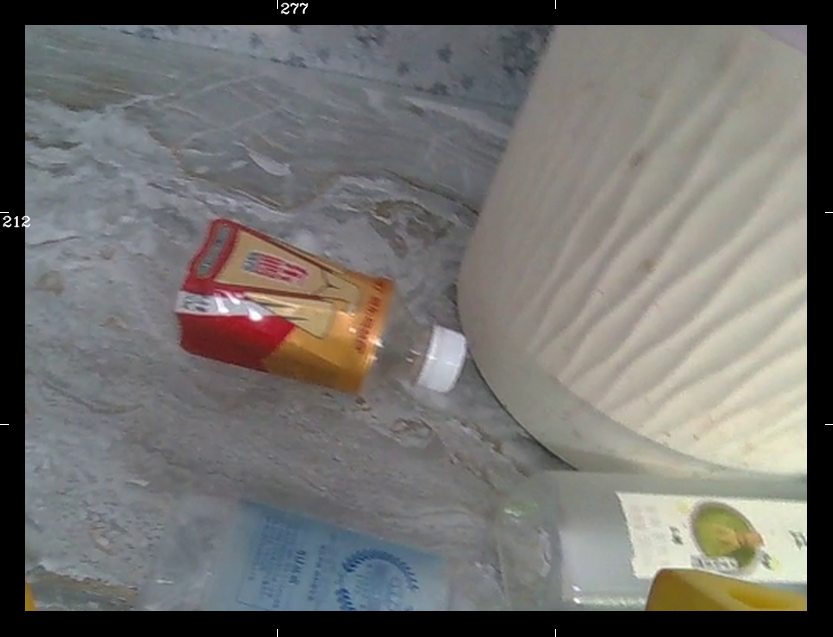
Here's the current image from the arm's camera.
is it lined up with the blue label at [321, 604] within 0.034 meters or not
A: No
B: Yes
A: No
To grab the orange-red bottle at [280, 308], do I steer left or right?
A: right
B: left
B: left
